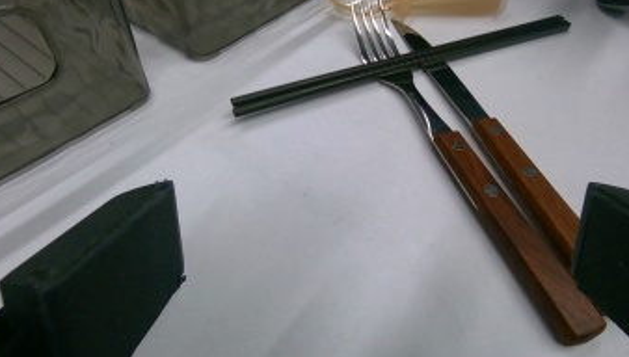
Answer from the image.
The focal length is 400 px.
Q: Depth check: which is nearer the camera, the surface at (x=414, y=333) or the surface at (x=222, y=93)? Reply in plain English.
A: Of the two, the surface at (x=414, y=333) and the surface at (x=222, y=93), the one nearest the camera is the surface at (x=414, y=333).
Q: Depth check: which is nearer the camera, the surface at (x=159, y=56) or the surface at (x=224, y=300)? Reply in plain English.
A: Of the two, the surface at (x=159, y=56) and the surface at (x=224, y=300), the one nearest the camera is the surface at (x=224, y=300).
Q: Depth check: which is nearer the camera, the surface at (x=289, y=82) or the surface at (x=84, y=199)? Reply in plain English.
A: Of the two, the surface at (x=289, y=82) and the surface at (x=84, y=199), the one nearest the camera is the surface at (x=84, y=199).
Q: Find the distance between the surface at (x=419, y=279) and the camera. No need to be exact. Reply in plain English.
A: From the viewpoint of this photo, the surface at (x=419, y=279) is 15 centimetres away.
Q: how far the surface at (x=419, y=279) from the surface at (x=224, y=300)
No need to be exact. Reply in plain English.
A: distance from the surface at (x=419, y=279) to the surface at (x=224, y=300) is roughly 7 centimetres
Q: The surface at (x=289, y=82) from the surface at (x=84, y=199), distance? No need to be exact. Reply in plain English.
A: The segment joining the surface at (x=289, y=82) and the surface at (x=84, y=199) has a length of 10 centimetres.
